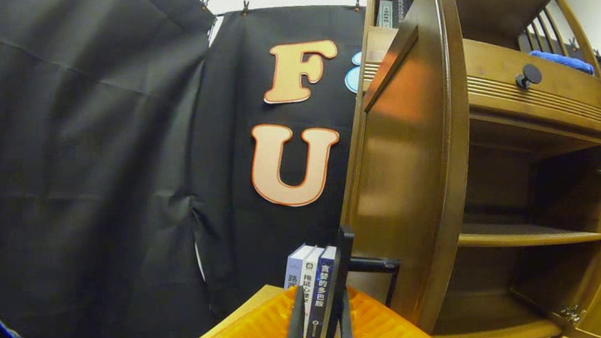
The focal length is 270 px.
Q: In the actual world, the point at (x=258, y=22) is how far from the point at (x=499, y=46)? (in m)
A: ~1.062m
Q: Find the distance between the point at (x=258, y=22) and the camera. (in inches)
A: The point at (x=258, y=22) sits about 41.8in away.
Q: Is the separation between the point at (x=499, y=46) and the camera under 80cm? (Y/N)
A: Y
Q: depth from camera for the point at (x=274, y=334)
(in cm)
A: Looks like 8.6cm.
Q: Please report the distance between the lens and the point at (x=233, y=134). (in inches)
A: I'd say 40.4in.
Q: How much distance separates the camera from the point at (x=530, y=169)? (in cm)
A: I'd estimate 58.2cm.
